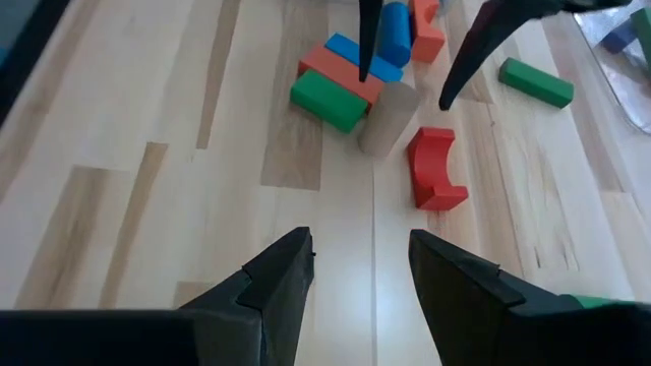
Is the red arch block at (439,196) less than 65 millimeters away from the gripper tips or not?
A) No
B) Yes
A
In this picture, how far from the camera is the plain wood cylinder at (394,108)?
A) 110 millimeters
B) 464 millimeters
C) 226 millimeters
C
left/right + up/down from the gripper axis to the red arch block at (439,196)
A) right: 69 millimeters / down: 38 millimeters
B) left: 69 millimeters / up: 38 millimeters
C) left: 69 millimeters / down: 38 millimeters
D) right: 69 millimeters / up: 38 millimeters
A
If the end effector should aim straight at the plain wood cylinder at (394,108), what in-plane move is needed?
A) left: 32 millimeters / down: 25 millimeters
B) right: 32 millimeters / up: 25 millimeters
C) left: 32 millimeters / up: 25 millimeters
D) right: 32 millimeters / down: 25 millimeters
B
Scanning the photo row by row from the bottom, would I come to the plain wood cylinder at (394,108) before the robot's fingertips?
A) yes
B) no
B
